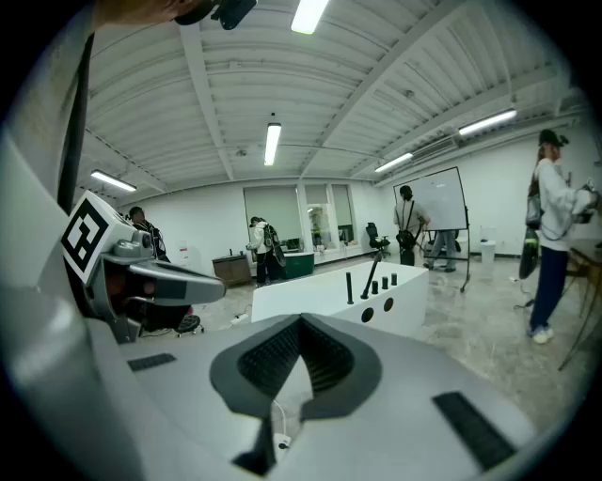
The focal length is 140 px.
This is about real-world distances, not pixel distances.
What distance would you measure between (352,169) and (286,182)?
2110 millimetres

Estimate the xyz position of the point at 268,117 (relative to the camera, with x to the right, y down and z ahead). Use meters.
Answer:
(-0.527, -1.856, 1.721)

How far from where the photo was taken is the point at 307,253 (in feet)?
11.27

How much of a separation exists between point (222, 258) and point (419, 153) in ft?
17.86

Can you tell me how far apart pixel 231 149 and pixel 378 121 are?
2.76 m

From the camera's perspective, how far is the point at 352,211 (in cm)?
453.8

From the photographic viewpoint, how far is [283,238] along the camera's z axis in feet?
12.95

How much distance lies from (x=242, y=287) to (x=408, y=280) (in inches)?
119.61

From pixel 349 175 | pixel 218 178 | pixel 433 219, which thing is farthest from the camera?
pixel 349 175

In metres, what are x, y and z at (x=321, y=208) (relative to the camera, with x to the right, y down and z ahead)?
(0.539, -1.011, 4.285)

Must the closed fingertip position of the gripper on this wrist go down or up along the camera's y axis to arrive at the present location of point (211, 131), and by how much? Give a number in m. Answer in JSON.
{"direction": "up", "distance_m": 1.561}

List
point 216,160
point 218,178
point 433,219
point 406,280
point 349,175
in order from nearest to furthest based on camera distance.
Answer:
point 406,280
point 433,219
point 216,160
point 218,178
point 349,175

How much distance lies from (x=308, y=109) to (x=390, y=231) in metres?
4.53

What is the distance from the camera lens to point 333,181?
429.1 cm

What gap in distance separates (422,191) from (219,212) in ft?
14.13

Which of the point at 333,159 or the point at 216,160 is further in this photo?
the point at 333,159

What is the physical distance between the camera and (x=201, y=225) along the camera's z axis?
3149mm

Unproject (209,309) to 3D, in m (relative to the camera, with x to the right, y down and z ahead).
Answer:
(-1.581, 1.152, 2.006)

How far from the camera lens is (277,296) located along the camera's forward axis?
1054 millimetres

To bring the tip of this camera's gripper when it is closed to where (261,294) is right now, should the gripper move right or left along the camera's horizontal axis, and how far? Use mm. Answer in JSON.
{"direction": "left", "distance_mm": 338}

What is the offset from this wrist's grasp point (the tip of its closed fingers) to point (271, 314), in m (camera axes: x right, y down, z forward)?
(-0.186, 0.387, 0.684)

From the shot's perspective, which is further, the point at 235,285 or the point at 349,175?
the point at 349,175

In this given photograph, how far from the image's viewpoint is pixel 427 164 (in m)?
2.73

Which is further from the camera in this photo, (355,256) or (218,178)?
(355,256)

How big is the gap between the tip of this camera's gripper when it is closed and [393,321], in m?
1.18

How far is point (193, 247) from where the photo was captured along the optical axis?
3069mm

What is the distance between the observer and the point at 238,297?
96.97 inches
